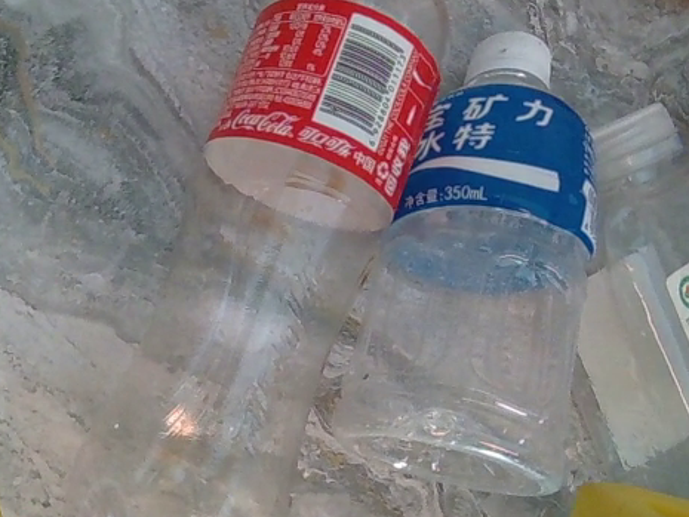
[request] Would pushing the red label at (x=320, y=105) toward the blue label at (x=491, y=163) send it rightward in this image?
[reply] yes
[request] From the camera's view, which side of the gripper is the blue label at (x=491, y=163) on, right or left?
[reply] right
